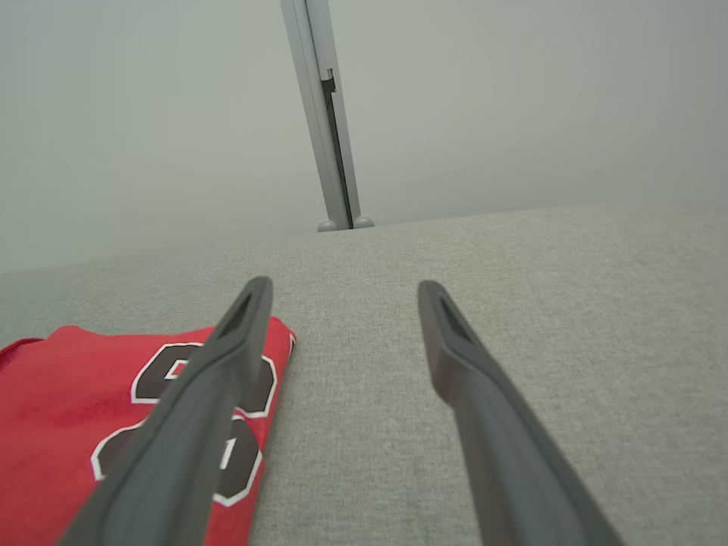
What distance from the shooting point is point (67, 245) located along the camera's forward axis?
0.78m

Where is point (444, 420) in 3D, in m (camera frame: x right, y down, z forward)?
(0.041, 0.076, 0.192)

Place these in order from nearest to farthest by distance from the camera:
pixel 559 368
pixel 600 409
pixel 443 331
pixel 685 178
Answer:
pixel 443 331 < pixel 600 409 < pixel 559 368 < pixel 685 178

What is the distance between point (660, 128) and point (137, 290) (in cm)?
75.6

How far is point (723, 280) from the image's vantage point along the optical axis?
10.04 inches

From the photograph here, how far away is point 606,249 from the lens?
0.30 meters

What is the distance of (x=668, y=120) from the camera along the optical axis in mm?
564

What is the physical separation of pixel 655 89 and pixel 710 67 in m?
0.07

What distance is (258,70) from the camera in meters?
0.56

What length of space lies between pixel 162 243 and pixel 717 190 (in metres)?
1.03

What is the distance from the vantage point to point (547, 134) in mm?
591

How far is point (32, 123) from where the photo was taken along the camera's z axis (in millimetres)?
630

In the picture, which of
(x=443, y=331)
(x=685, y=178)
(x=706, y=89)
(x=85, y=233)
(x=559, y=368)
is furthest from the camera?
(x=85, y=233)

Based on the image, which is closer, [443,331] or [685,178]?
[443,331]

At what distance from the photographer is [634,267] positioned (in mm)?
278

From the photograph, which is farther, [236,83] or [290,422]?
[236,83]

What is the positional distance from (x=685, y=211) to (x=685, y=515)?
31.5 centimetres

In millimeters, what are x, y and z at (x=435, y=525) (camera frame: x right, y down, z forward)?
(30, 106, 154)

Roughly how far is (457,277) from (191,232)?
2.041ft

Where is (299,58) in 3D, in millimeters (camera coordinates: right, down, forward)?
(-100, -330, 553)

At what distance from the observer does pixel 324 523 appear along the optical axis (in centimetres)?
15.9

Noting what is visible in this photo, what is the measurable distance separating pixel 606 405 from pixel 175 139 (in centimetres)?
70.6

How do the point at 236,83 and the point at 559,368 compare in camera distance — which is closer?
the point at 559,368
